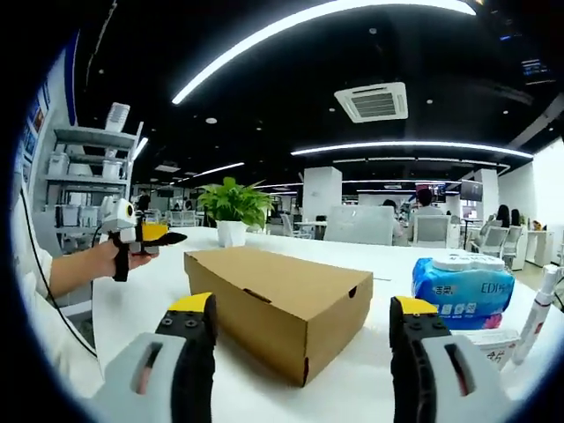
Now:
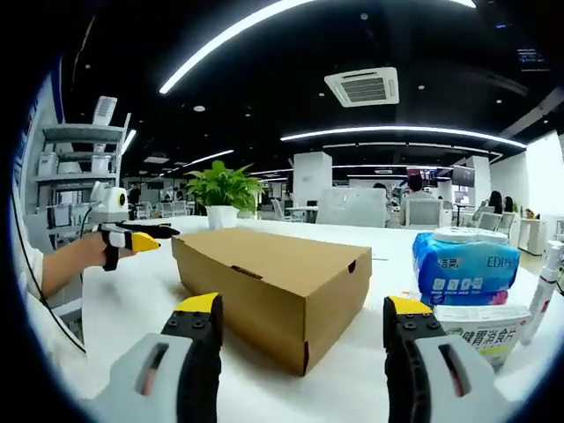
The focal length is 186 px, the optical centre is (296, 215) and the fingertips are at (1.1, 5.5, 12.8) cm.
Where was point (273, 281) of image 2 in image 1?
[280, 305]
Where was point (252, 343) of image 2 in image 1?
[256, 355]
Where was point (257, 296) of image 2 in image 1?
[264, 315]
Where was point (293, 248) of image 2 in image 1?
[299, 271]
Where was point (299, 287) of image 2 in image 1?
[303, 311]
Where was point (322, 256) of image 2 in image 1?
[325, 280]
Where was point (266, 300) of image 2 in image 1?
[272, 319]
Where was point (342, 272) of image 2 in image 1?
[343, 298]
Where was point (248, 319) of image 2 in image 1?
[255, 334]
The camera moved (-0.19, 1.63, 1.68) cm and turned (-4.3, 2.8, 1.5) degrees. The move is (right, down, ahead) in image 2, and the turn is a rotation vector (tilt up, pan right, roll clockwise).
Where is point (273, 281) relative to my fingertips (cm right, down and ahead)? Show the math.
In image 1: (280, 305)
Lens distortion: small
With the camera's turn undone = (280, 305) rotated by (4.3, -2.8, -1.5) degrees = (274, 289)
Disparity in y = 289 - 281 = 8 px, too small to triangulate
Depth: about 13.3 cm
Right of the camera: about -1.8 cm
Down from the camera: about 5.0 cm
Offset = (right, down, depth) - fingertips = (-1.8, 5.0, 13.3) - (1.1, 5.5, 12.8) = (-2.9, -0.5, 0.5) cm
Between the fingers? maybe
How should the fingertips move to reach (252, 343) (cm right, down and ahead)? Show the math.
In image 1: (256, 355)
Lens distortion: too large to triangulate
Depth: about 16.1 cm
Right of the camera: about -4.8 cm
Down from the camera: about 13.8 cm
Offset = (right, down, depth) - fingertips = (-4.8, 13.8, 16.1) - (1.1, 5.5, 12.8) = (-5.9, 8.3, 3.3) cm
Between the fingers? no
